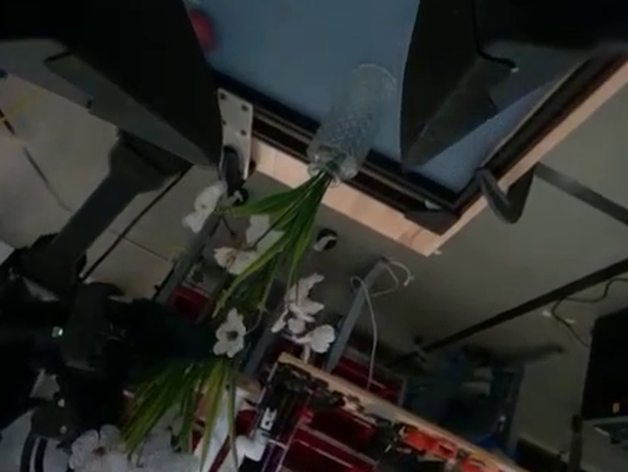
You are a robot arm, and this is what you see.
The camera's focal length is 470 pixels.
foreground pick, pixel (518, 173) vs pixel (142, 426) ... Pixel (142, 426).
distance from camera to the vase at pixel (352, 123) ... 441 mm.
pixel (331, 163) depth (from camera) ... 436 mm.
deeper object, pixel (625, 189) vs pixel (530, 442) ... Pixel (530, 442).
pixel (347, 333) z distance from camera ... 2915 mm.
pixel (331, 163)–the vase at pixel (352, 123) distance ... 45 mm.
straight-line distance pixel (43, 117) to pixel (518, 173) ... 3324 mm.
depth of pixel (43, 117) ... 3086 mm.
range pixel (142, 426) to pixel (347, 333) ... 2627 mm.
